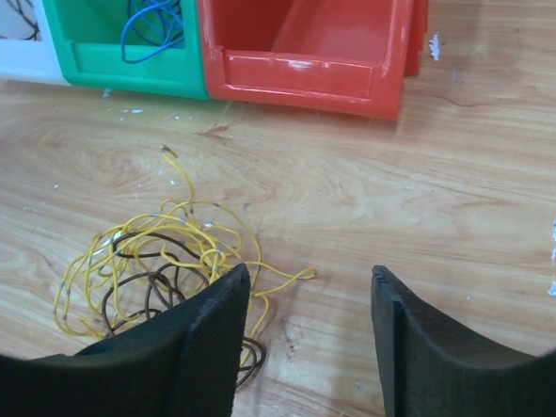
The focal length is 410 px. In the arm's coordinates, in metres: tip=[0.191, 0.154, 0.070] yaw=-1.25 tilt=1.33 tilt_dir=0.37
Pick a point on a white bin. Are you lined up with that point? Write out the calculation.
White bin: at (13, 58)
Spot straight below the gripper: (343, 316)
Gap right in the image ≈ -0.240 m
Gap up in the image ≈ 0.194 m
Image right, in the arm's axes = (cos(yaw), sin(yaw)) = (cos(-1.25), sin(-1.25)) = (0.315, -0.949)
Image up, in the arm's axes = (-sin(yaw), cos(yaw)) = (0.949, 0.315)
Move = gap right · image right + gap up · image up = -0.240 · (0.315, -0.949) + 0.194 · (0.949, 0.315) = (0.109, 0.289) m
New position = tip + move = (0.191, 0.154) + (0.109, 0.289) = (0.300, 0.443) m
Length of the move = √(0.109² + 0.289²) = 0.309 m
Lined up (within 0.02 m)? 0.309 ≥ 0.02, so no
